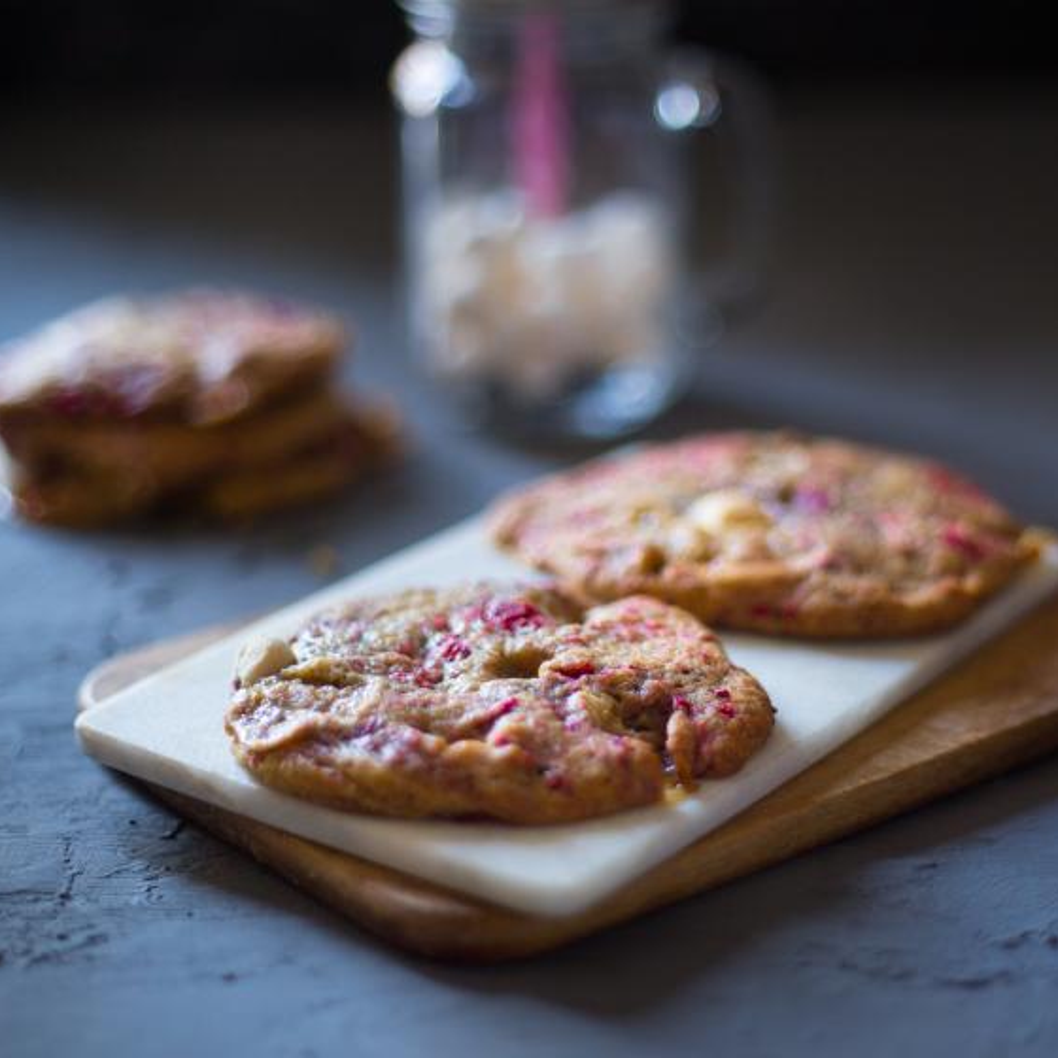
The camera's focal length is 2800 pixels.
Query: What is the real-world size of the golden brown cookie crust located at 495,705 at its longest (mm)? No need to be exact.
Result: Roughly 95 mm.
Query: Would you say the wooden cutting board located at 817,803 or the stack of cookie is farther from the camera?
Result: The stack of cookie.
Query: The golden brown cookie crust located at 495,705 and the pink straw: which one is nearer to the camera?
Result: The golden brown cookie crust.
